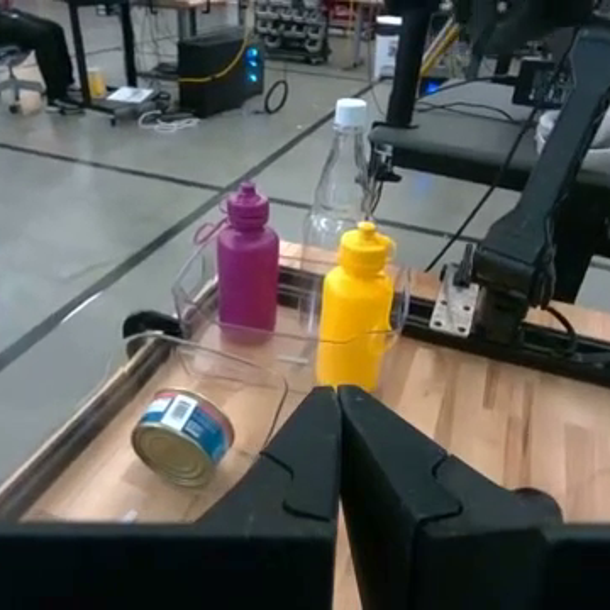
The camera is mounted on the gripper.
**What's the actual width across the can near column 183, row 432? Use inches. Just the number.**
3.0

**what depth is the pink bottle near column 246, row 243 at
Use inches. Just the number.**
24.3

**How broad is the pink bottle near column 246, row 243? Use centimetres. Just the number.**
6.9

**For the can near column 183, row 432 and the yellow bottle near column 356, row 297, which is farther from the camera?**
yellow bottle

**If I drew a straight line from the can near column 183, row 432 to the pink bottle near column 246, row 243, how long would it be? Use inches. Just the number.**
9.6

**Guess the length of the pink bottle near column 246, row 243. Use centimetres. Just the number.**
19.1

